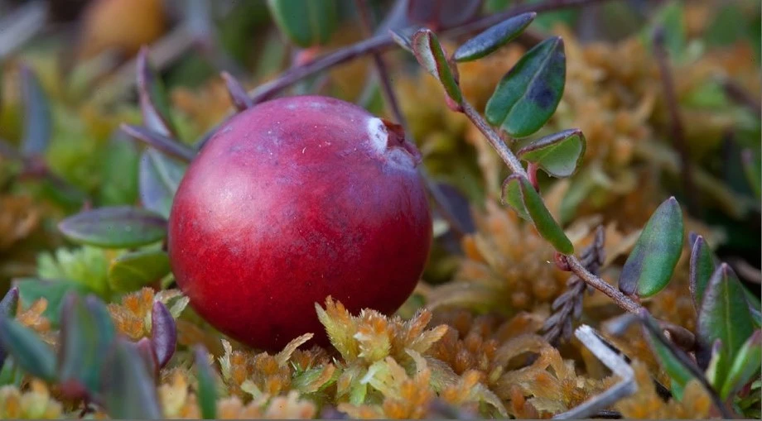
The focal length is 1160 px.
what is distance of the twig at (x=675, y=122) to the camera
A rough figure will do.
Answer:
8 centimeters
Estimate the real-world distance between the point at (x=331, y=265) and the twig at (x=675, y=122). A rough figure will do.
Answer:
4 centimeters
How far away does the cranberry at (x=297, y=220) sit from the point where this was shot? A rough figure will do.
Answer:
5 centimeters
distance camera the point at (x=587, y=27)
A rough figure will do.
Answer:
10 centimeters
